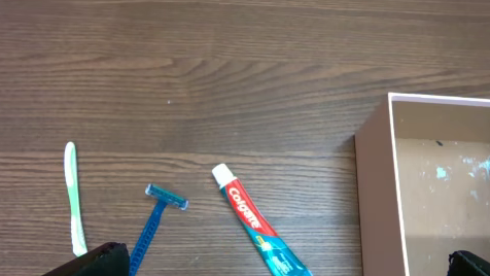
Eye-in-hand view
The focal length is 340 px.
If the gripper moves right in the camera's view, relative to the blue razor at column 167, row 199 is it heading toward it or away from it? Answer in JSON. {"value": "away from it"}
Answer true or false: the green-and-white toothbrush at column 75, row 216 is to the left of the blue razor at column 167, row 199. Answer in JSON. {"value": "true"}
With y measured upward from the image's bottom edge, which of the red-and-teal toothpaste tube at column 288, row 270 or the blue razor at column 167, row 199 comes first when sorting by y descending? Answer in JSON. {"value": "the blue razor"}
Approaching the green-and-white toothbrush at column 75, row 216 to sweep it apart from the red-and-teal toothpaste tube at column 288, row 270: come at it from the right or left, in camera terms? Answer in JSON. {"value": "right"}
